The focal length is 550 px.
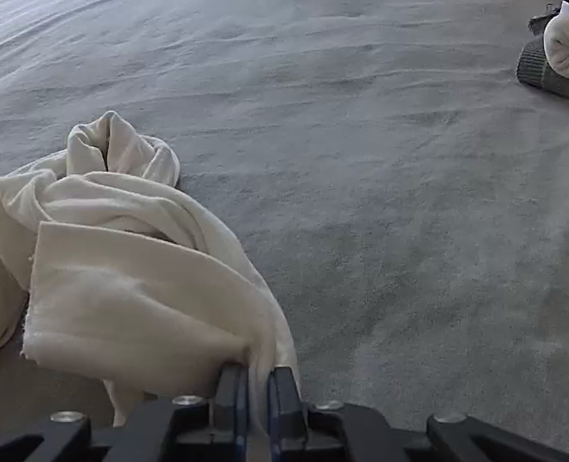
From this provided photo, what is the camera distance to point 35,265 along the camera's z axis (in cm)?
15.0

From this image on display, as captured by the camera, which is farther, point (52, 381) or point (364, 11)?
point (364, 11)

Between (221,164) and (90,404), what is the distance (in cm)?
17.4

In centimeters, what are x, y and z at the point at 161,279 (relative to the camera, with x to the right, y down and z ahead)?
(-3.3, 1.3, 14.9)

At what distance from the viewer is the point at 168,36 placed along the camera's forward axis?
0.540m

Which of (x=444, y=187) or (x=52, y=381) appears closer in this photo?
(x=52, y=381)

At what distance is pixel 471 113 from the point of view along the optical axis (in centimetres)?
35.8

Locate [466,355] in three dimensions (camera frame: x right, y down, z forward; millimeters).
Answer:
(70, 47, 199)

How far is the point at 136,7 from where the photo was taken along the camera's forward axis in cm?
65.5

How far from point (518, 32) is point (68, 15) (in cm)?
56.0

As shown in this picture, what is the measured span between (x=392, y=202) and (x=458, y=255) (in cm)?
5.1

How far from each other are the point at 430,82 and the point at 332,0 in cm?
24.4

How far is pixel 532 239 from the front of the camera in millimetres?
250

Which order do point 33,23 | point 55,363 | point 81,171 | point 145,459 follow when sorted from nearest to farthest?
point 145,459 → point 55,363 → point 81,171 → point 33,23

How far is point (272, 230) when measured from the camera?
0.271 m

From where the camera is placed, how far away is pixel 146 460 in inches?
2.90

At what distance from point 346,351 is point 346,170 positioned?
12.9cm

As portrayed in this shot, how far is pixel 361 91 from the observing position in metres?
0.394

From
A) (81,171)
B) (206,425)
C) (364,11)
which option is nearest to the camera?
(206,425)

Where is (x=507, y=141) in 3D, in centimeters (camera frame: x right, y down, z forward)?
(14.1, -5.7, 32.8)

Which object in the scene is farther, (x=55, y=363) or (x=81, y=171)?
(x=81, y=171)

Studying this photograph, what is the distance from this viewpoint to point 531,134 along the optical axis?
0.334 metres

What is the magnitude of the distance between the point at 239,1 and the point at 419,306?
508mm
